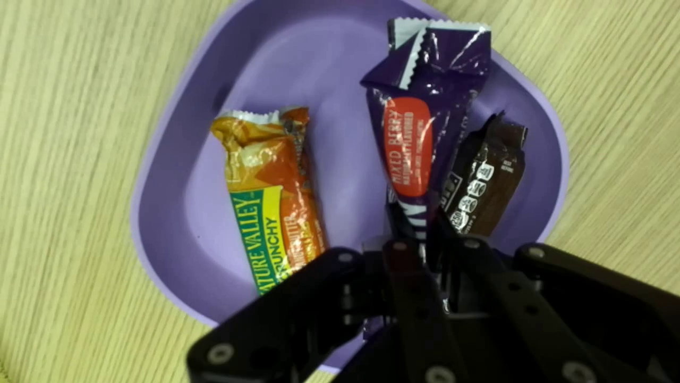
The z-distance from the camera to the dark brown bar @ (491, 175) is 17.8 centimeters.
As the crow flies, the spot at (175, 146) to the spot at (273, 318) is 11.3 centimeters.
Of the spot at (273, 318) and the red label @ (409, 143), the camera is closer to the spot at (273, 318).
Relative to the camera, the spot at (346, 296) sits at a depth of 11.7 centimeters.
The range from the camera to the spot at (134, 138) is 19.3 centimeters.
